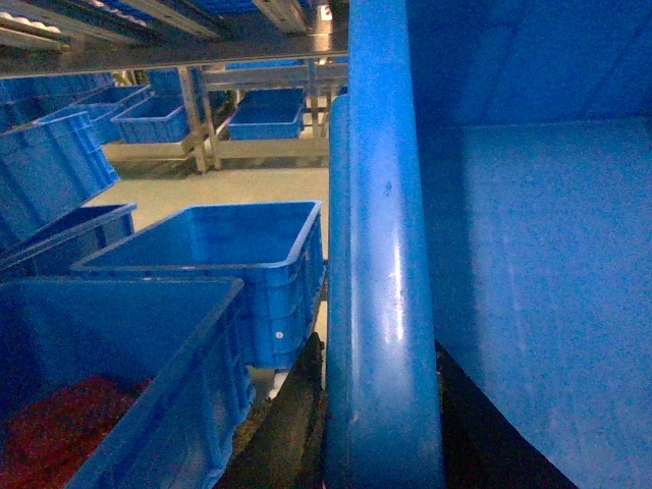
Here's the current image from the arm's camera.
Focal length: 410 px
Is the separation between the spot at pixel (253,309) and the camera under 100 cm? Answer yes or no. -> Yes.
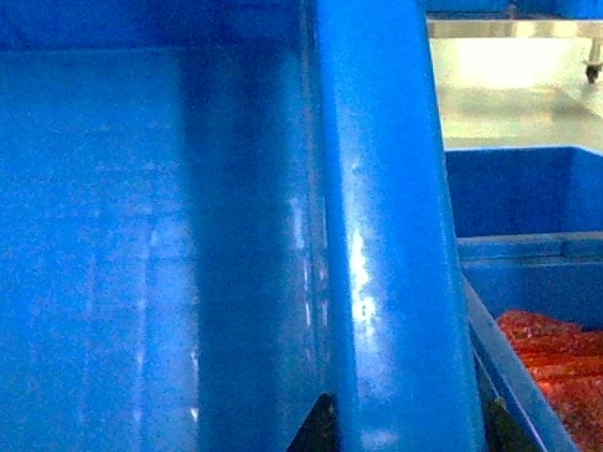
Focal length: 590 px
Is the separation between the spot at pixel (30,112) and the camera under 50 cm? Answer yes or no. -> Yes.
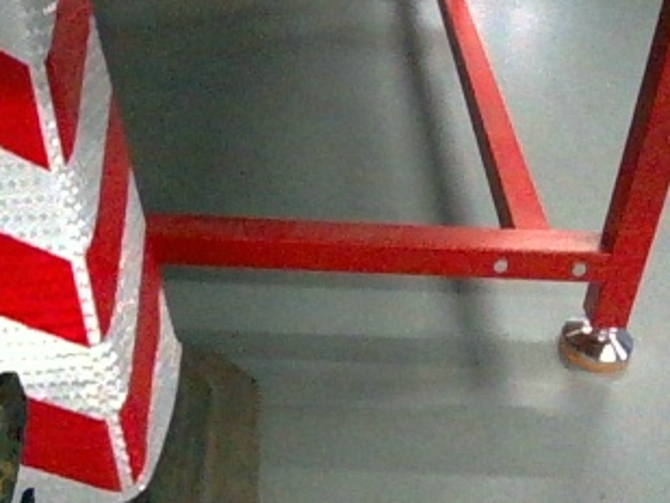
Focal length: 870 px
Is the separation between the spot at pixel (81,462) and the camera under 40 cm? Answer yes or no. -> No.
